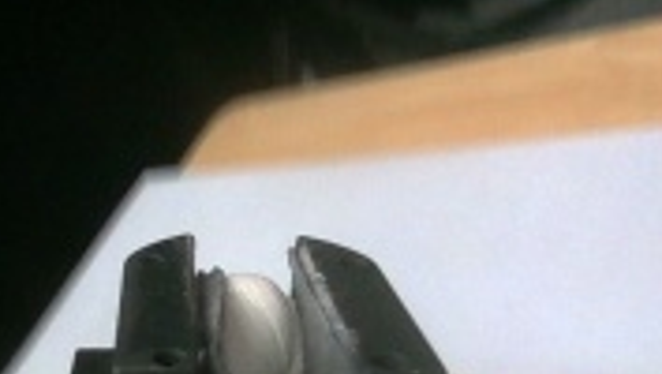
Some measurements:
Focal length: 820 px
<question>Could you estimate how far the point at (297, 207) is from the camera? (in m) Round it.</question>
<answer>0.48 m</answer>
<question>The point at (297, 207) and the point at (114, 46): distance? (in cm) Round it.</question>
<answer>84 cm</answer>
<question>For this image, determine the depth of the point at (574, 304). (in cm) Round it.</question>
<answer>33 cm</answer>
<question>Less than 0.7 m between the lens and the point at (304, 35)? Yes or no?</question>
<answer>No</answer>
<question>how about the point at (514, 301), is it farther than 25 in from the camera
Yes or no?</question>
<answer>No</answer>
